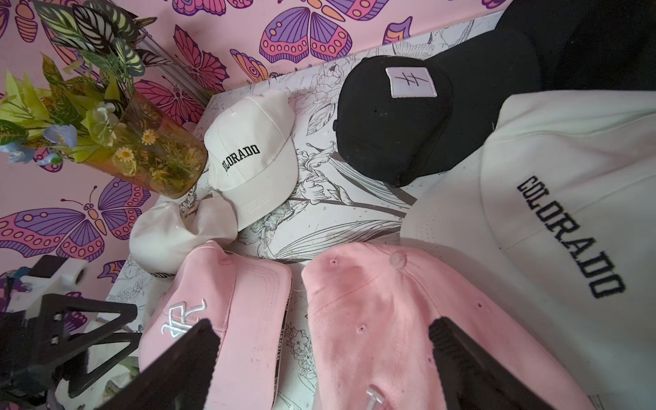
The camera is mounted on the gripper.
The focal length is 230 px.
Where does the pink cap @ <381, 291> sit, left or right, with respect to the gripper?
Right.
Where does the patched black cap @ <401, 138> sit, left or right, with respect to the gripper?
Right.
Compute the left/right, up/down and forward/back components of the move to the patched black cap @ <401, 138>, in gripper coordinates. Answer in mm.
Right by 80 millimetres; up by 35 millimetres; forward by 178 millimetres.
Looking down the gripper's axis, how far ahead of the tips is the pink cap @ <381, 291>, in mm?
92 millimetres.
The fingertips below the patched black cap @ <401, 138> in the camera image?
Yes.
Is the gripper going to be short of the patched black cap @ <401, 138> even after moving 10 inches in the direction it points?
No.
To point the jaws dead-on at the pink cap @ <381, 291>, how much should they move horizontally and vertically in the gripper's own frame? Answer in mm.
Right by 53 millimetres; down by 75 millimetres.
